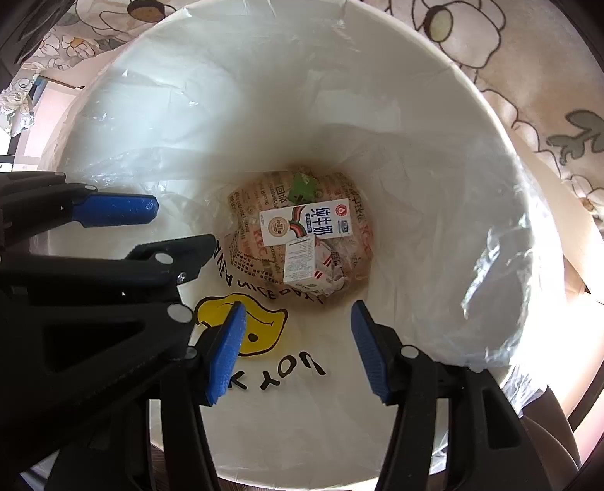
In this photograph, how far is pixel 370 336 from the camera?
0.083 metres

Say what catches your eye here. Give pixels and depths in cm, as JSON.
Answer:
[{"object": "bag", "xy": [269, 326], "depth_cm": 23.9}]

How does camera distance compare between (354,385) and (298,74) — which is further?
(354,385)

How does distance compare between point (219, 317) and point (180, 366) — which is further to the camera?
point (219, 317)

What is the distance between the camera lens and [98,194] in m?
0.086

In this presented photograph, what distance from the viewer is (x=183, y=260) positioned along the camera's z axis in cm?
9.2

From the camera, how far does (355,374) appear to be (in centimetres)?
14.9

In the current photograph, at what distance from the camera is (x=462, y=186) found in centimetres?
6.2

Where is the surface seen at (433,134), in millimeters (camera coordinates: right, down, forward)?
(47, -39, 68)

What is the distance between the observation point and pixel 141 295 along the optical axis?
6.2cm

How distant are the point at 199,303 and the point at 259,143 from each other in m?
0.174

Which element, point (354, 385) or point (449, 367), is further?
point (354, 385)

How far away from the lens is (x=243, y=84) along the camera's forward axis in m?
0.127

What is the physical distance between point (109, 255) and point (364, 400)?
199 millimetres

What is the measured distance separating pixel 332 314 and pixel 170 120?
240 millimetres

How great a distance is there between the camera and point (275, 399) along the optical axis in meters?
0.147

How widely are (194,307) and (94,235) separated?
0.417 feet

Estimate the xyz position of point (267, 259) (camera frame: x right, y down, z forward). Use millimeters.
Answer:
(-48, 19, 329)
